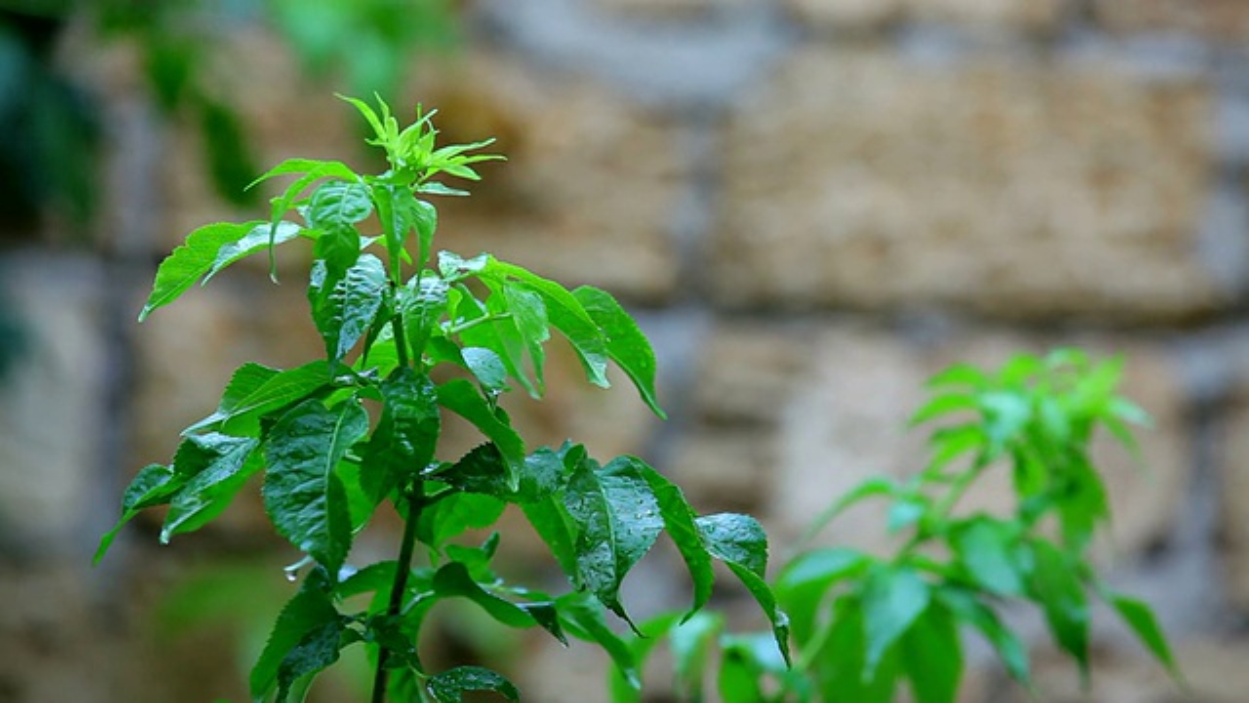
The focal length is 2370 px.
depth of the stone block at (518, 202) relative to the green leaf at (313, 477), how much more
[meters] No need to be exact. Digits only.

1.2

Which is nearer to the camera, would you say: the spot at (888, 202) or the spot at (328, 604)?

spot at (328, 604)

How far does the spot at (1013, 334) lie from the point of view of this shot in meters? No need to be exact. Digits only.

2.1

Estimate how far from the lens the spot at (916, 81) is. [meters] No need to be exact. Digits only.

2.1

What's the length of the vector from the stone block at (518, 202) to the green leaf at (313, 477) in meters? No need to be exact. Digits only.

1.2

